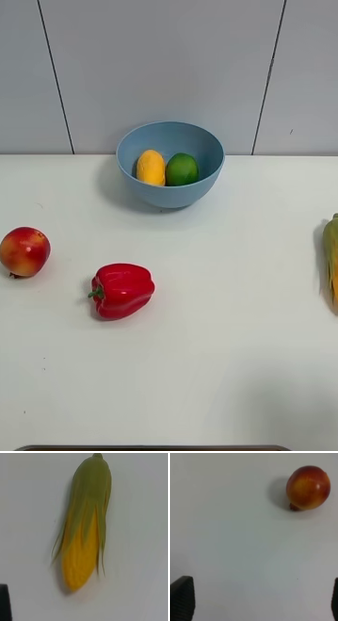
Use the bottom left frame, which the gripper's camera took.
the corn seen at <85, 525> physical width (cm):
4.8
